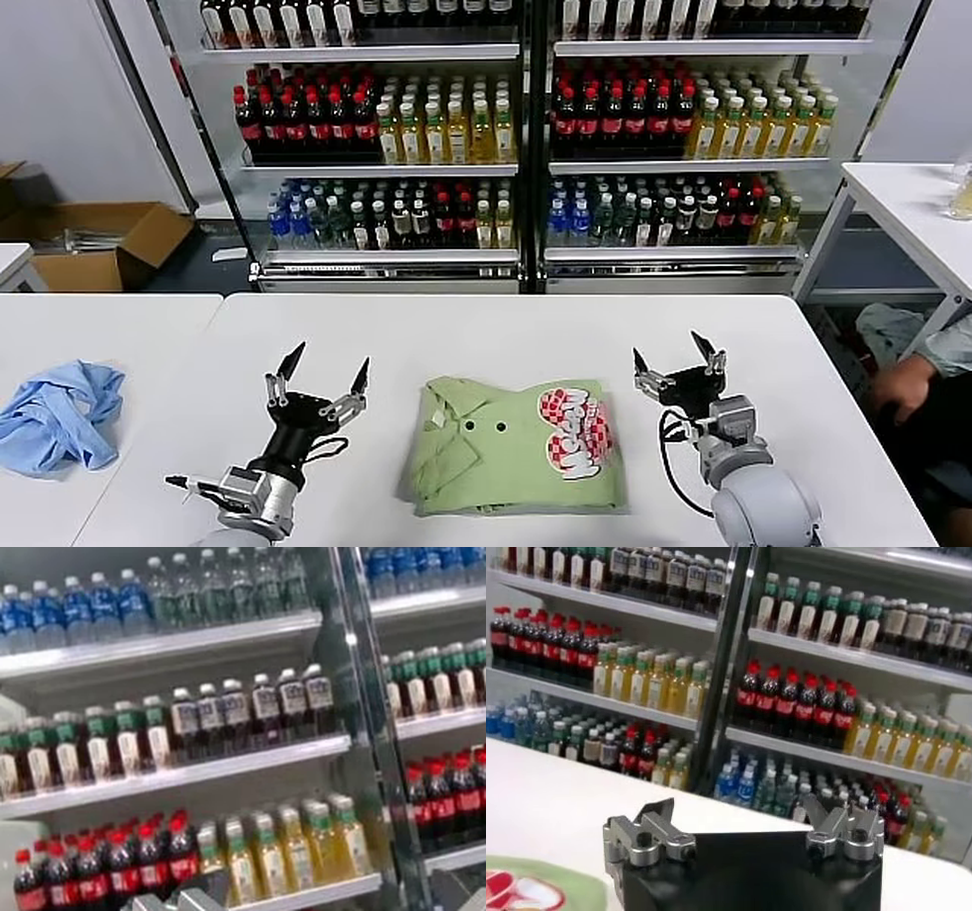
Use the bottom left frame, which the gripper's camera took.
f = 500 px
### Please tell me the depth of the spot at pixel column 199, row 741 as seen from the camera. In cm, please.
Roughly 129.7 cm

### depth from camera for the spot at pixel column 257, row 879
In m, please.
Roughly 1.230 m

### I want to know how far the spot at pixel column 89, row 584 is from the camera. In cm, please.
Roughly 155.9 cm

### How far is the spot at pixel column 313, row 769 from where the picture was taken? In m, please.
Roughly 1.561 m

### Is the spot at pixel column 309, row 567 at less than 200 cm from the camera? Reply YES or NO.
YES

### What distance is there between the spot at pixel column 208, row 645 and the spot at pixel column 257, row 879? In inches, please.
Roughly 24.6 in

